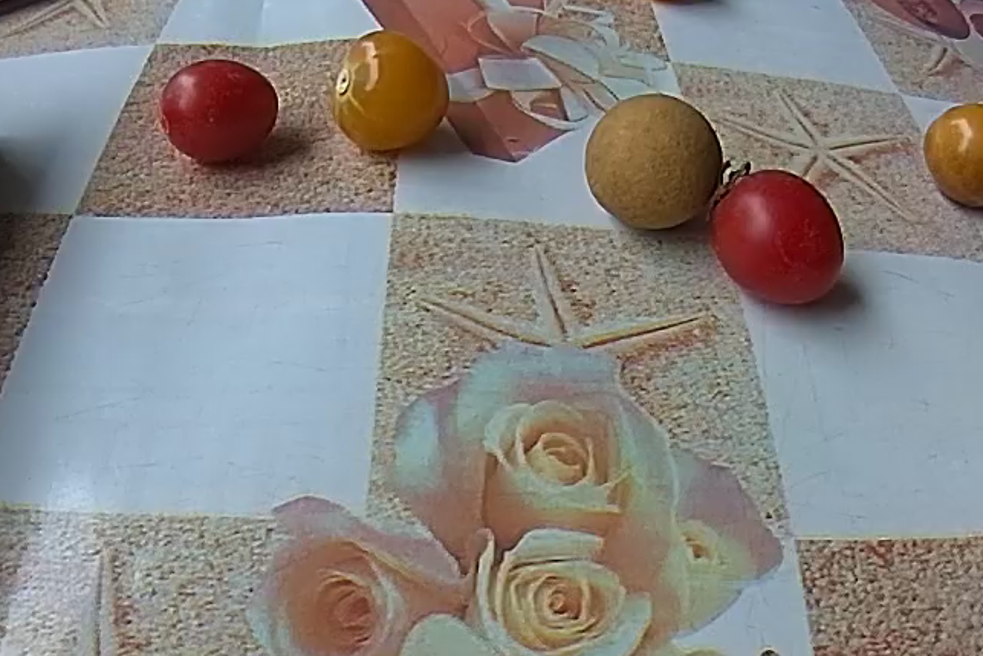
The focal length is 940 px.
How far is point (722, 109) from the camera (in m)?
0.20
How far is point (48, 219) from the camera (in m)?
0.17
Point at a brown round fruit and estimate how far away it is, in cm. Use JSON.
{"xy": [648, 150], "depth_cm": 15.4}
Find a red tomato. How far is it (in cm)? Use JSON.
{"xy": [777, 233], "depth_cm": 14.7}
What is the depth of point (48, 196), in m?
0.17
